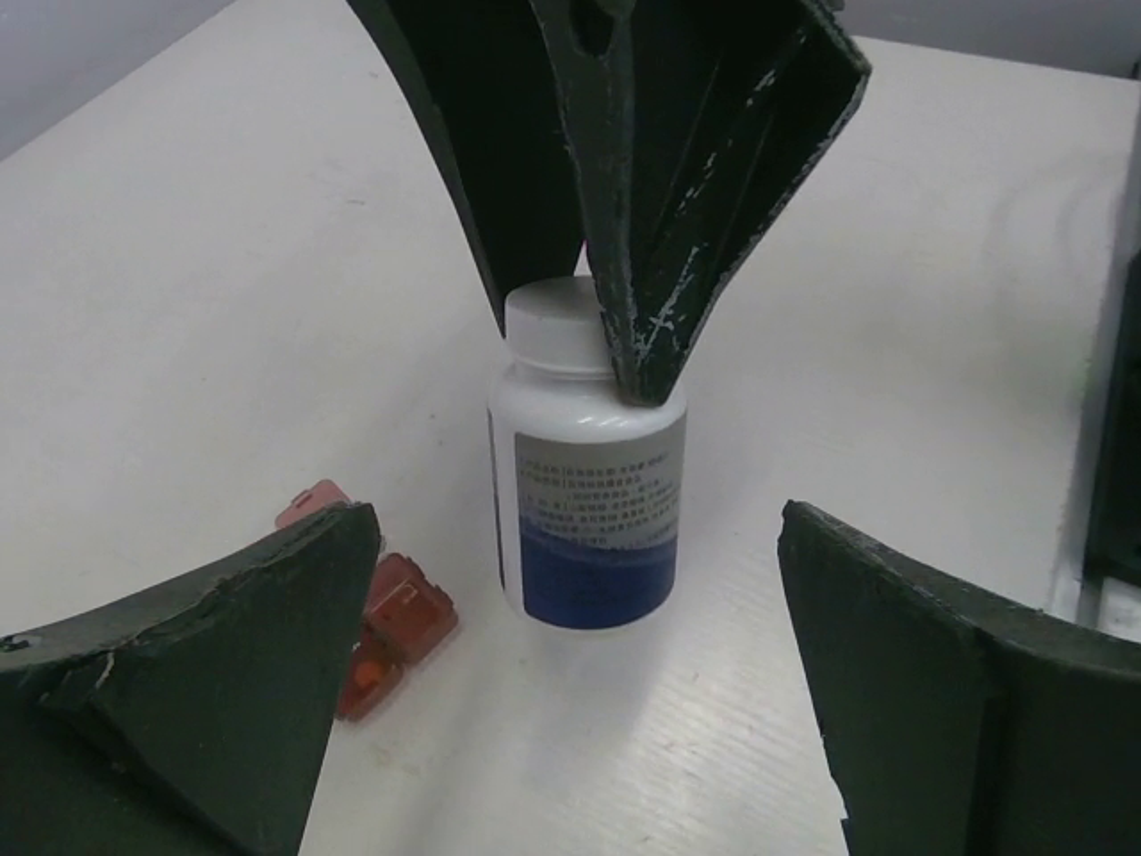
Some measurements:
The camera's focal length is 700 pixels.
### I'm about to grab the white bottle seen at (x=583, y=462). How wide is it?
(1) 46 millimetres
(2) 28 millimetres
1

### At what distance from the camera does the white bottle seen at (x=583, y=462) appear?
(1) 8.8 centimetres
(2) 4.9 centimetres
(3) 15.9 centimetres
3

